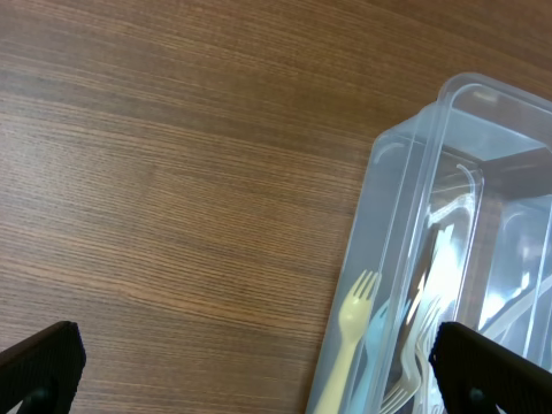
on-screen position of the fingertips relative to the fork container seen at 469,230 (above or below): below
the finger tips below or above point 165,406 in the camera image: above
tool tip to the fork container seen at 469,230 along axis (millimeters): 213
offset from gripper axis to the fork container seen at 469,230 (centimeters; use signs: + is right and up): (18.3, -8.9)
